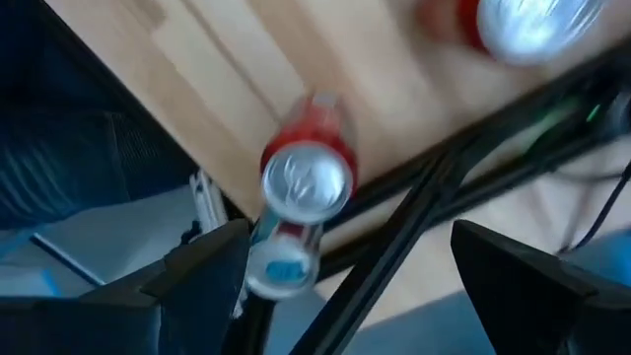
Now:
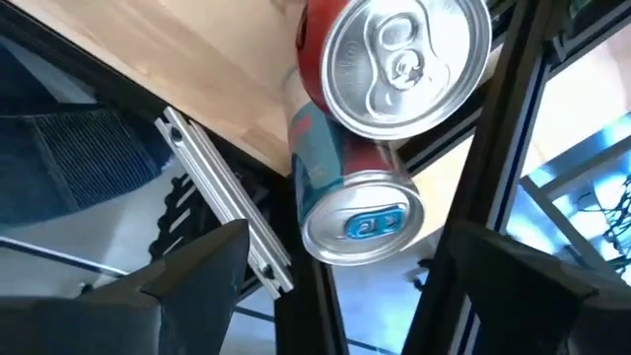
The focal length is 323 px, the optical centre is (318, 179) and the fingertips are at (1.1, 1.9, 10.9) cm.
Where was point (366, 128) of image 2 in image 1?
[283, 211]
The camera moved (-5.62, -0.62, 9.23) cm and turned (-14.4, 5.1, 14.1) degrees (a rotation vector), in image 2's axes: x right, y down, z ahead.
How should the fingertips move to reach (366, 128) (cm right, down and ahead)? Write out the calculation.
Same point in image 1: (283, 211)
Lens distortion: small
Corrected for the turn = (283, 211) rotated by (14.4, -5.1, -14.1) degrees = (252, 141)
Parallax in x = 252 - 366 = -114 px
Pixels from centre = 252 - 318 = -66 px
Depth = (focal length · move right - pixels from centre · move ahead) / parallax = (323 · (-5.62) - (-66) · 9.23) / (-114) = (-1815.26 - (-609.18)) / (-114) = -1206.08 / (-114) = 10.6 cm
Right of the camera = (x - centre x) · depth / focal length = (366 - 318) · 10.6 / 323 = 1.6 cm
Down from the camera = (y - centre y) · depth / focal length = (128 - 179) · 10.6 / 323 = -1.7 cm
From the fingertips = (right, down, depth) - fingertips = (1.6, -1.7, 10.6) - (1.1, 1.9, 10.9) = (0.5, -3.6, -0.3) cm
If I closed now, would that point be between the fingertips? no
